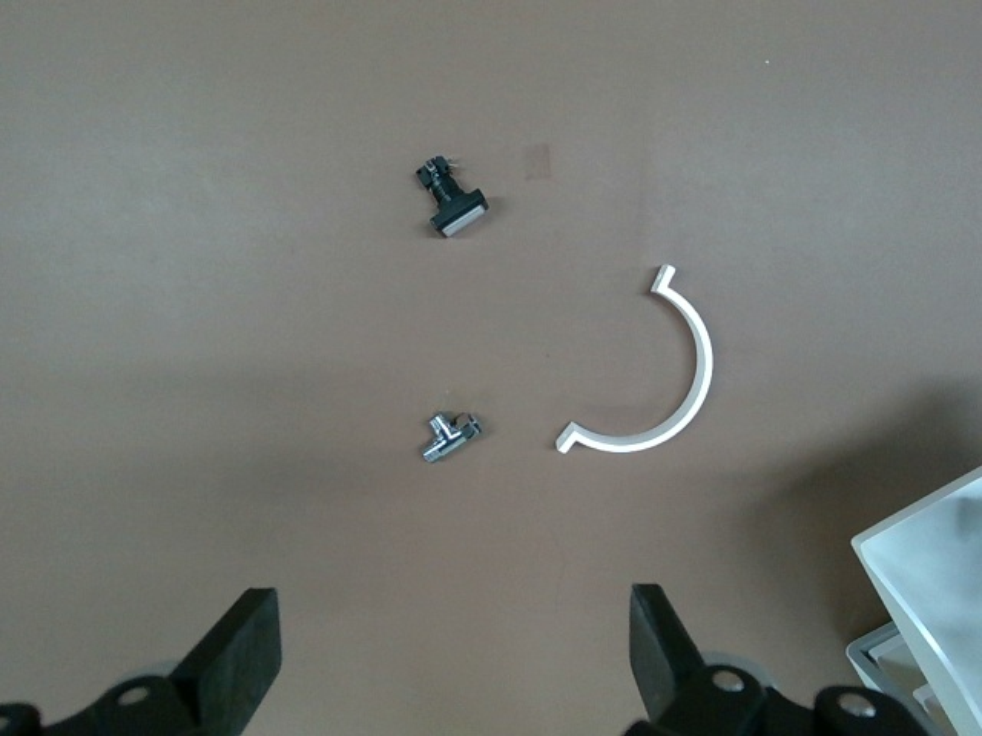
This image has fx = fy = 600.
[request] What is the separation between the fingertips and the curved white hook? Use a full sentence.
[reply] The straight-line distance between the gripper tips and the curved white hook is 42 centimeters.
